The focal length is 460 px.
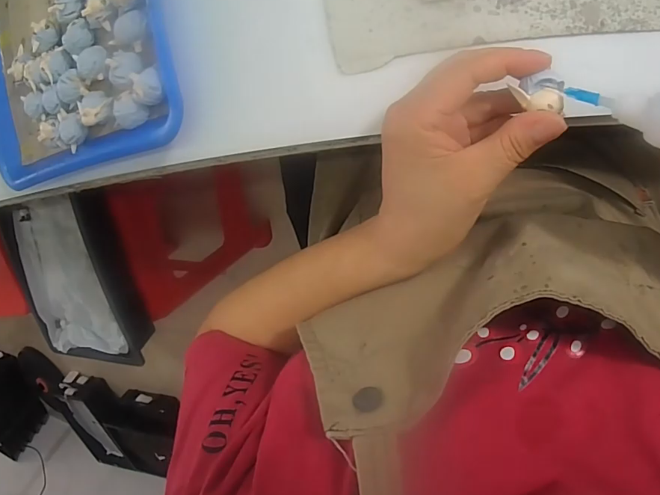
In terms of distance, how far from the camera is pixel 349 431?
0.190m

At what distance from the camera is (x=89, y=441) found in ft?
6.664

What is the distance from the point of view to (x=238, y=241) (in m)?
1.064

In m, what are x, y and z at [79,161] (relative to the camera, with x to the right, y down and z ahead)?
(-0.211, -0.063, 0.333)

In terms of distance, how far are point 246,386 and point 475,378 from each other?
0.139 metres

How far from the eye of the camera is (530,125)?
194 millimetres

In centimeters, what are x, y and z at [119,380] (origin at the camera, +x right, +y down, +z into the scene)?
(-94.3, 57.8, 179.6)

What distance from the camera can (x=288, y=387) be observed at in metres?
0.246

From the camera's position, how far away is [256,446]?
0.210 meters

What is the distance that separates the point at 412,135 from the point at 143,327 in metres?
0.773

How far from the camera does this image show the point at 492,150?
20.4 cm

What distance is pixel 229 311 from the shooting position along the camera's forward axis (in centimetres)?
33.7

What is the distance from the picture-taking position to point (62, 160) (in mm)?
338

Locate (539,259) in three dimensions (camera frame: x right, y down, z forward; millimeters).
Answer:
(93, 6, 190)
